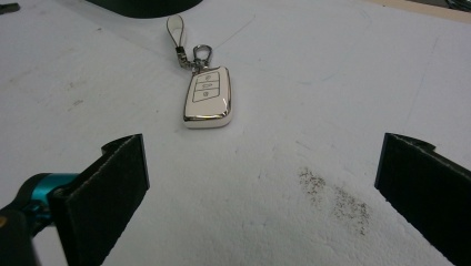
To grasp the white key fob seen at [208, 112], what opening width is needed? The real width of the white key fob seen at [208, 112] is roughly 36 mm.
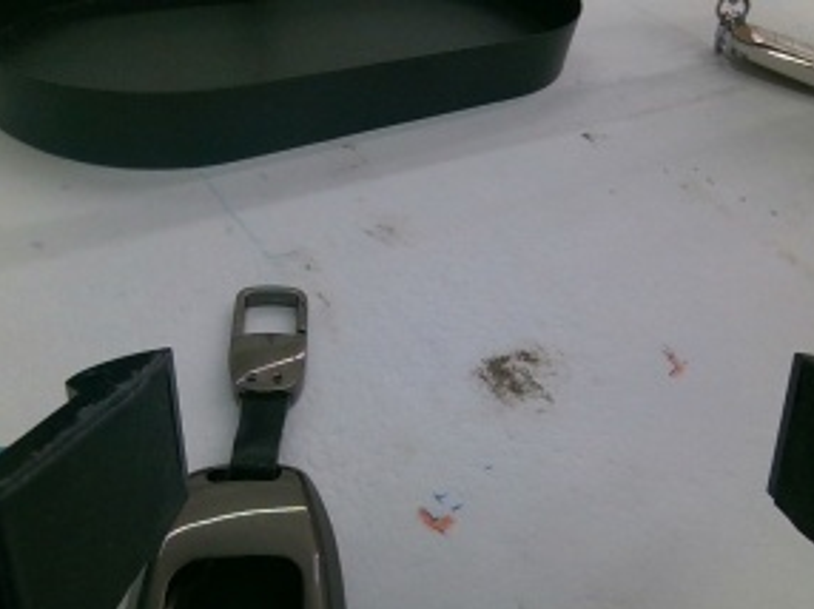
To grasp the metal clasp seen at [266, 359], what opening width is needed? The real width of the metal clasp seen at [266, 359] is roughly 21 mm.
